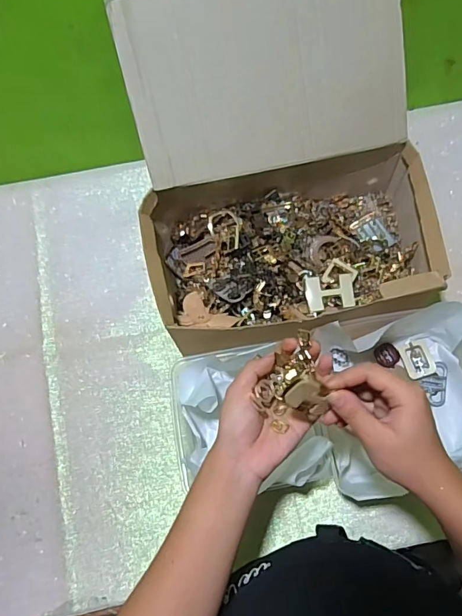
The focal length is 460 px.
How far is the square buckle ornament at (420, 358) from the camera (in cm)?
57.9
